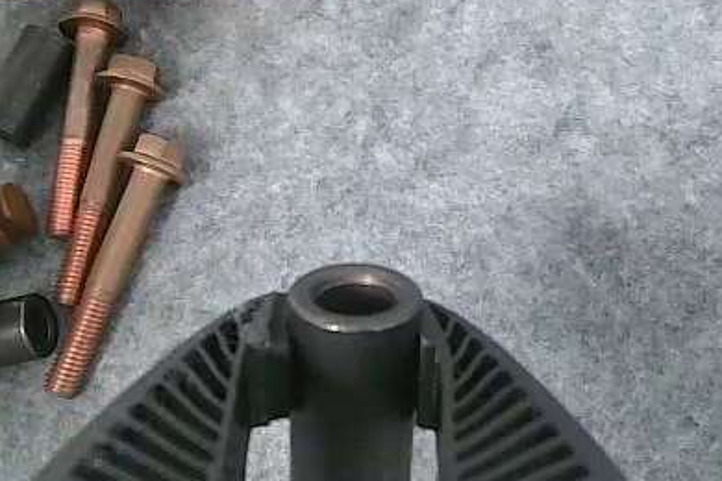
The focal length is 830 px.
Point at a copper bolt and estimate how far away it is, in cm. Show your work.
Pixel: (154, 161)
Opposite edges: (77, 394), (162, 138)
Span in the image = √((162 - 77)² + (394 - 138)²) = 270 px
True span ≈ 7.3 cm
Distance = focal length · true span / span in the image = 830 · 7.3 / 270 = 22.4 cm
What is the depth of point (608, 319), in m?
0.21
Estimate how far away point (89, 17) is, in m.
0.26
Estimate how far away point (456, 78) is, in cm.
24.4
